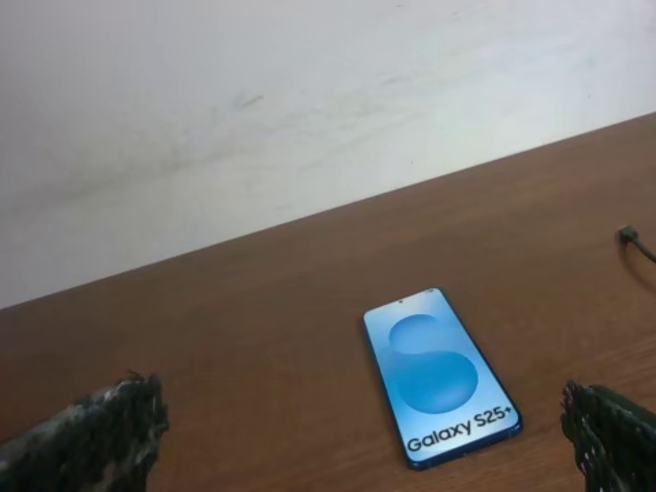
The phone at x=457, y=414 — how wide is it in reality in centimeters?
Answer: 7.2cm
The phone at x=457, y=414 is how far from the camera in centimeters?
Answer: 28.1cm
